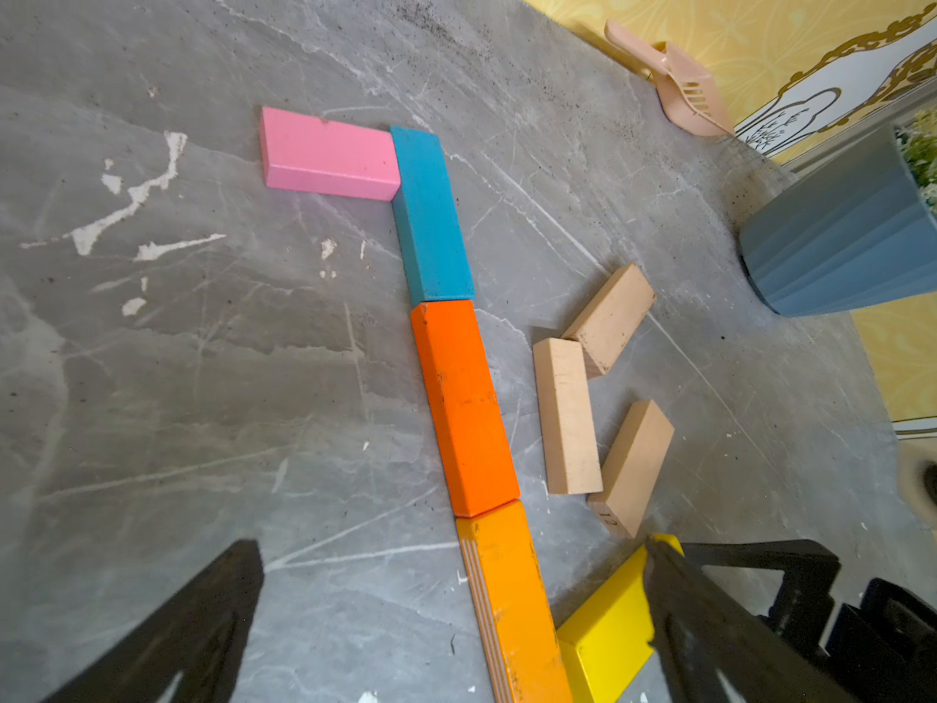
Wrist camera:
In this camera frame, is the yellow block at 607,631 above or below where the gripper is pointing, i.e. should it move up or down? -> down
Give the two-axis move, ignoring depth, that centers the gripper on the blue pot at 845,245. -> right 32.4 cm / up 0.9 cm
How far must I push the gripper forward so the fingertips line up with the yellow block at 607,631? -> 4.0 cm
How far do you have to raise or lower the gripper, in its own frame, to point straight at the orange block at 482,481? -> down 3.9 cm
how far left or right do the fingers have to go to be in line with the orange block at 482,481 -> right 1.6 cm
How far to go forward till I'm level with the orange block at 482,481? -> 6.3 cm
